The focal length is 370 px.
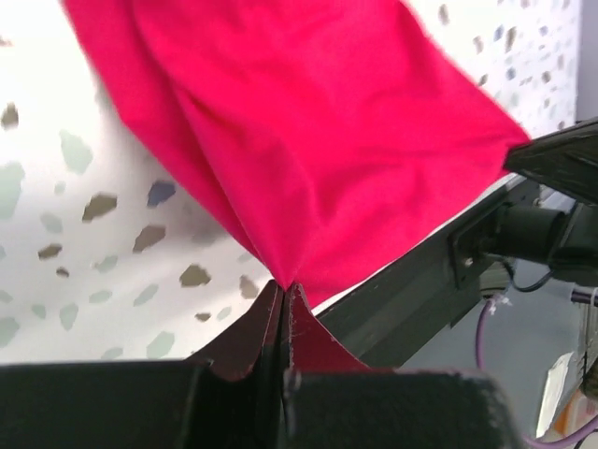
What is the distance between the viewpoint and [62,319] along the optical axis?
0.189 metres

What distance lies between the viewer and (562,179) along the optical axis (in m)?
0.234

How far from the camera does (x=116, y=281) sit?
201 mm

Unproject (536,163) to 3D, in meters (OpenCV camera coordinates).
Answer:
(0.153, -0.042, 0.238)

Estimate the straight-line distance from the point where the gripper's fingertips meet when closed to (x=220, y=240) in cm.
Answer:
9.9

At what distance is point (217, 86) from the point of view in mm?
193

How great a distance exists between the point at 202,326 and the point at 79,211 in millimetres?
102

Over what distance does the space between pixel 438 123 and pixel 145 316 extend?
8.95 inches

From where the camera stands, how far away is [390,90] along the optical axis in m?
0.254

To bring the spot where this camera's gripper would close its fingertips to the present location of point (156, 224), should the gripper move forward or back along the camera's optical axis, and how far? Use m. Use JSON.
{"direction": "forward", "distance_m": 0.060}

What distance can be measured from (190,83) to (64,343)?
0.152 metres

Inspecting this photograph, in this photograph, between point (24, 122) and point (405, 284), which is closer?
point (24, 122)

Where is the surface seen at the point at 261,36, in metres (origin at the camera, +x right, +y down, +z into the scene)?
(-0.025, -0.110, 0.207)

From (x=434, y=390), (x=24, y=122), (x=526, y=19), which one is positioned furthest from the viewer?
(x=526, y=19)

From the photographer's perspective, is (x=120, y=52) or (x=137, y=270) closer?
(x=120, y=52)

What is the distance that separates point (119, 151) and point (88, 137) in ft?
0.050

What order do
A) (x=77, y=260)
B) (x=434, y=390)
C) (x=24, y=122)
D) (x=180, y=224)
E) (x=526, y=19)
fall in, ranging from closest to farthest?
1. (x=434, y=390)
2. (x=24, y=122)
3. (x=77, y=260)
4. (x=180, y=224)
5. (x=526, y=19)

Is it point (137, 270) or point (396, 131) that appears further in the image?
point (396, 131)

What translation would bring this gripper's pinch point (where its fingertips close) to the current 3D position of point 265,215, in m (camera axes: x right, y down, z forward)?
(-0.011, -0.030, 0.030)

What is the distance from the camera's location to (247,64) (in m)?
0.206

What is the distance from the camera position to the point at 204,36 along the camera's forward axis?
0.631ft

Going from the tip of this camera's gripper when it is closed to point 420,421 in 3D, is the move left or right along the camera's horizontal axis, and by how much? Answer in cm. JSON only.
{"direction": "right", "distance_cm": 1.8}

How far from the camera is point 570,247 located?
1.134ft

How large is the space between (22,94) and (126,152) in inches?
1.90

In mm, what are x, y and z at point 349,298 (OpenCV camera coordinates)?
(39, 61, 315)

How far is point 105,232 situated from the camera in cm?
19.3

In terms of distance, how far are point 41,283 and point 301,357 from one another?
168 millimetres
